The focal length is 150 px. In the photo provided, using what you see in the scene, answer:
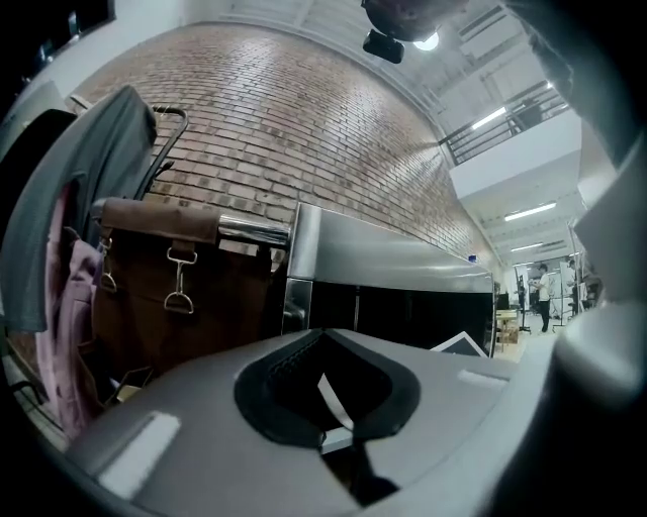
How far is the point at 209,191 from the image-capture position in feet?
1.651

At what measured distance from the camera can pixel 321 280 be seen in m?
0.143

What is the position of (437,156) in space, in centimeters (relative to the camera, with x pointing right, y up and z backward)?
(189.3, 167.1, -190.2)

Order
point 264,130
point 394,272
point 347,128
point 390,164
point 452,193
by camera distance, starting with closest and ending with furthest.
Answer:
point 394,272, point 264,130, point 347,128, point 390,164, point 452,193

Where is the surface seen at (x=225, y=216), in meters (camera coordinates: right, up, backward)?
(-0.092, 0.038, -0.129)

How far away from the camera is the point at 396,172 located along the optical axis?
3.641ft

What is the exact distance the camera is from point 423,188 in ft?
4.245

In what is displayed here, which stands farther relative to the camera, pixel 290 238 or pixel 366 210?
pixel 366 210

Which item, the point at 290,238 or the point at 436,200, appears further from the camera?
the point at 436,200

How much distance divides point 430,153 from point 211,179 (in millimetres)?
2659

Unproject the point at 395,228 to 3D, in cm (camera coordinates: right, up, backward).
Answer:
(48.5, 18.6, -95.2)

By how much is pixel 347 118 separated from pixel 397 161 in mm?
576

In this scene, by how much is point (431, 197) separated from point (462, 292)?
1546 millimetres

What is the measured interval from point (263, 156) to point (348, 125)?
2.581 ft

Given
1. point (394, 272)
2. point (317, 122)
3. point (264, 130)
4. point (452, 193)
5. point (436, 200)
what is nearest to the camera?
point (394, 272)

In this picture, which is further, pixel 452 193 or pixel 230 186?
pixel 452 193

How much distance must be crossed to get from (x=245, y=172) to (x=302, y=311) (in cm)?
69.5

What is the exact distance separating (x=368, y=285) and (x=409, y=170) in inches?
62.78

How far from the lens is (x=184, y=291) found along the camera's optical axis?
4.47 inches

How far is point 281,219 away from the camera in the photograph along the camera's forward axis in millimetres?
623

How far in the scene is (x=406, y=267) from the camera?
0.189 metres

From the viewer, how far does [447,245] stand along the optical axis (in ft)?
4.404

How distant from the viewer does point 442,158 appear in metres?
2.066
